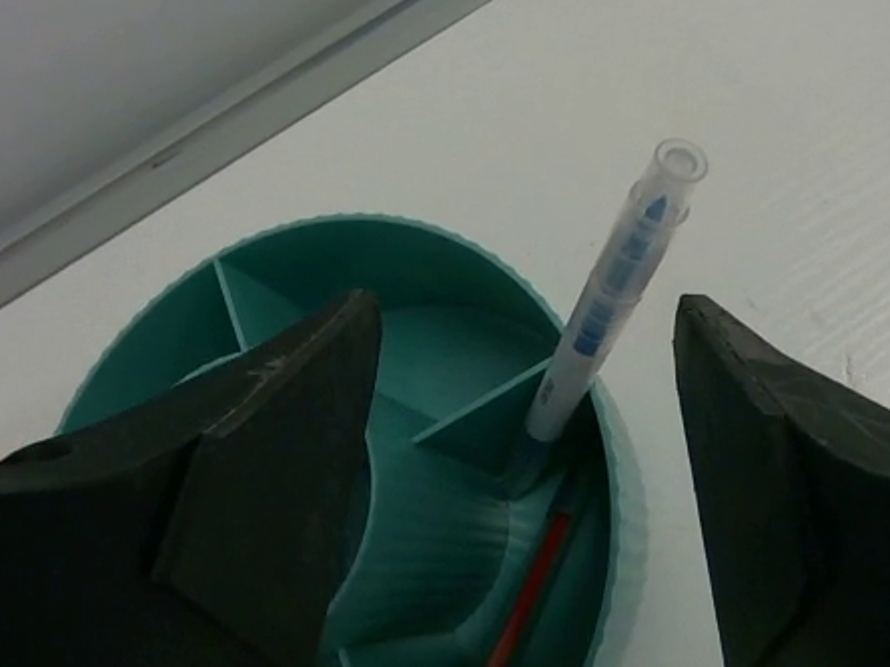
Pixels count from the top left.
Prompt: From where this photo was taken, how far away is the teal organiser near (407, 229), in centimeters? Return JSON.
Response: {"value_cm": 20.0}

Prompt: Relative to my fingertips, how far to the side is the teal organiser near (407, 229), in centimeters? Return JSON. Count right as positive.
Response: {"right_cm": -3.1}

